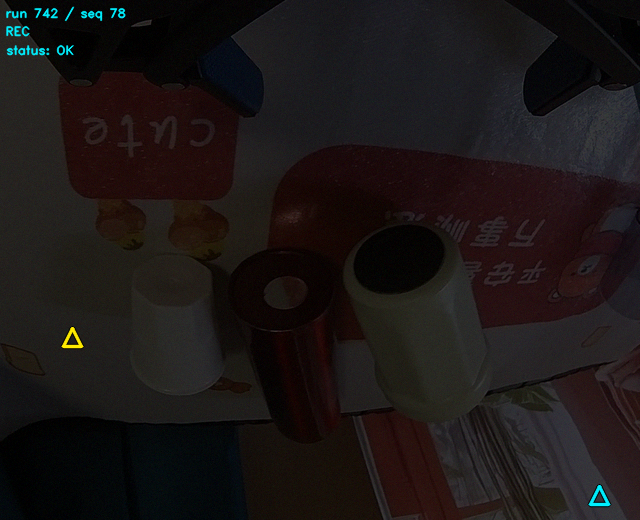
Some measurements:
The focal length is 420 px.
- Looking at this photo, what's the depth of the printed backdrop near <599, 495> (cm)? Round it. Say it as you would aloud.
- Fifty-five centimetres
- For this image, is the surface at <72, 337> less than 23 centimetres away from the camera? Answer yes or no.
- No
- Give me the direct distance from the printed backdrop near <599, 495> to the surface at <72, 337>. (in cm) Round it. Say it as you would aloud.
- Eighty centimetres
